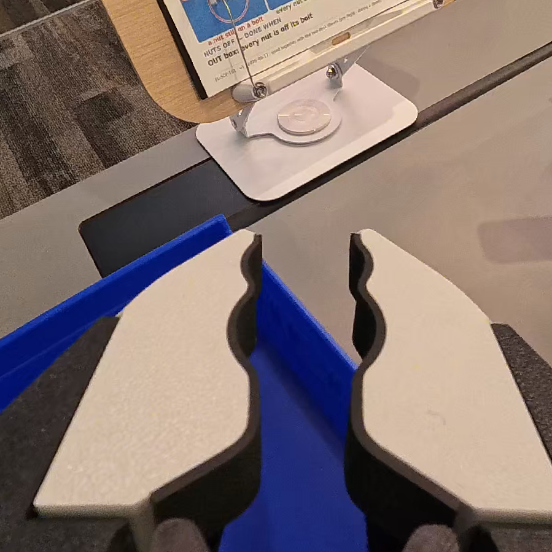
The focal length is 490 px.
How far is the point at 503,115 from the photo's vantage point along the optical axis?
53.0 centimetres

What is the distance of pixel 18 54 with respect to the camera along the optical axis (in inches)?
90.63

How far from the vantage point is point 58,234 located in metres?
0.535

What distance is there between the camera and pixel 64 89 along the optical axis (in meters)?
2.064

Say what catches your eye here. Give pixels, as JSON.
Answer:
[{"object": "blue bin", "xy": [104, 309]}]

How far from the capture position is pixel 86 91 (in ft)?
6.649

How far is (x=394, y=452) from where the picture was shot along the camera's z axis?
2.74 inches

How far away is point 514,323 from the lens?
392 mm
